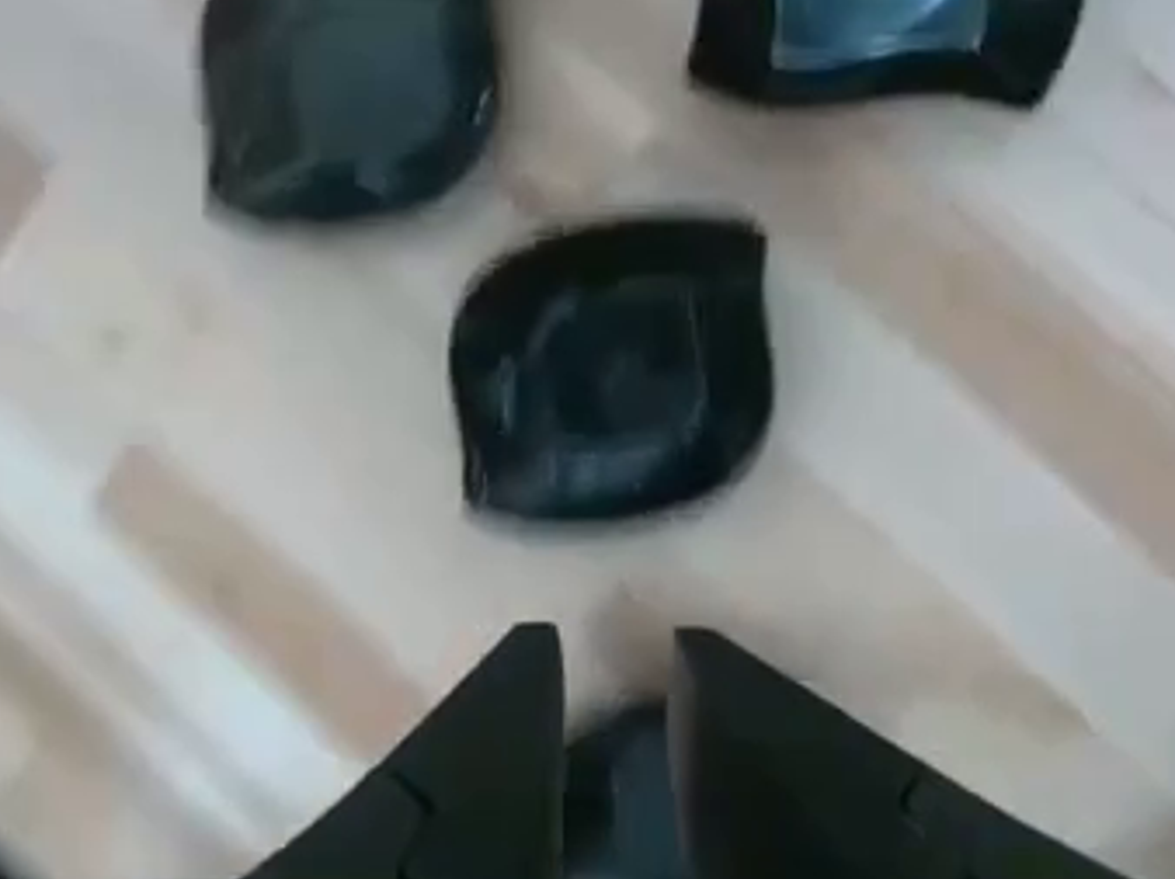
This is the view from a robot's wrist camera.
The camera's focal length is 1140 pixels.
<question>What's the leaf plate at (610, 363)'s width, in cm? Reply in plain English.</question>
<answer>Edge to edge, the leaf plate at (610, 363) spans 8.9 cm.</answer>
